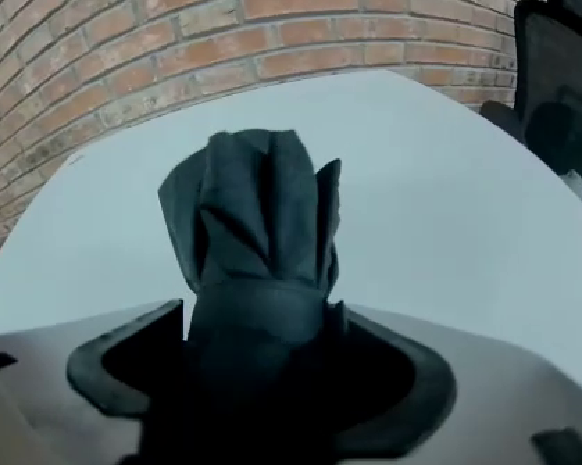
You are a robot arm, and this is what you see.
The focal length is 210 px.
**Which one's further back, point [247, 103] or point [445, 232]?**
point [247, 103]

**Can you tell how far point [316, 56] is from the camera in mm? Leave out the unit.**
335

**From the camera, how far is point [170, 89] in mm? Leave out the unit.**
314

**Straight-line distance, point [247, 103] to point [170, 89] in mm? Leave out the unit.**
176

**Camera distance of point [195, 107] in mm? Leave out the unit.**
346

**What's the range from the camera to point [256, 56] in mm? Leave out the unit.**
311

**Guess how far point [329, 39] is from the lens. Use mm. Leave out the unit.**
312

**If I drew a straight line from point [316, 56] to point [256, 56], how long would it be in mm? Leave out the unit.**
123

